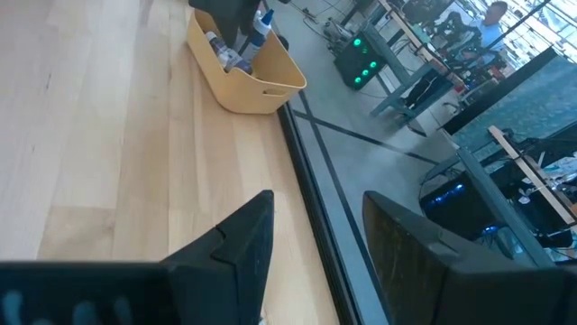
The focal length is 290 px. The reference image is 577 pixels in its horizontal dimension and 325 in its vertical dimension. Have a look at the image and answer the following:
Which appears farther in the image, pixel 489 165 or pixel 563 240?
pixel 489 165

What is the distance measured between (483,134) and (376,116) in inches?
40.39

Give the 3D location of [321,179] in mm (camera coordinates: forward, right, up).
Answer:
(1906, 216, -119)

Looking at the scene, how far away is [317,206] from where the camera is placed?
404 mm

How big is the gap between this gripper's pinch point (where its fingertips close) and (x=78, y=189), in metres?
0.237

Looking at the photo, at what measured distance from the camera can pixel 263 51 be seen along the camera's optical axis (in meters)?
0.526

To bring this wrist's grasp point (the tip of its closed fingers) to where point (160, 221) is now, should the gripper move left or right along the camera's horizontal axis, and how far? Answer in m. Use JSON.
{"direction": "left", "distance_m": 0.132}

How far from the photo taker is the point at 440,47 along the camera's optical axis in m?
3.172

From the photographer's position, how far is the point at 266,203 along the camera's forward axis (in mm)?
94

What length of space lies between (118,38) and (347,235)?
1.583 m

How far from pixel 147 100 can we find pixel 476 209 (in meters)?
2.415

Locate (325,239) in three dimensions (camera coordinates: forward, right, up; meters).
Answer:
(0.377, 0.048, -0.101)

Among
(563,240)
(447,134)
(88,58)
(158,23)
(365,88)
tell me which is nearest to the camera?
(88,58)

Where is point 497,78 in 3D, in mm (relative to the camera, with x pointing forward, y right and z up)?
(3354, 2420, 955)

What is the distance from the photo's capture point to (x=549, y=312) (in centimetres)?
3.9

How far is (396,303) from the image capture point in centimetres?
8.3

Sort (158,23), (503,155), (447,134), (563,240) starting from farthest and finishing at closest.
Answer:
(447,134) → (503,155) → (563,240) → (158,23)

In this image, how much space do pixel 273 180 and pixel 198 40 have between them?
0.781 ft

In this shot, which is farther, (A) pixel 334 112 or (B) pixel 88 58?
(A) pixel 334 112

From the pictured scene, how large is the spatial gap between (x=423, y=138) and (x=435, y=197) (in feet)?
4.690

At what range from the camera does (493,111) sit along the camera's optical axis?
3.403m

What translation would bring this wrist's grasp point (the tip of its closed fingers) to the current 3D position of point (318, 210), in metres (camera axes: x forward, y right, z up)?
(0.291, 0.031, -0.049)

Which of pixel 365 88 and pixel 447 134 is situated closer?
pixel 365 88

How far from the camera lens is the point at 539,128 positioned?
2944 mm

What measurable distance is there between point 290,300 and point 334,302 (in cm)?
6.3

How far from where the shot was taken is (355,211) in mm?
1924

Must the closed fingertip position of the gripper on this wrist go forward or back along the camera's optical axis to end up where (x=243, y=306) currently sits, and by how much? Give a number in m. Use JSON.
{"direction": "back", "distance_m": 0.036}
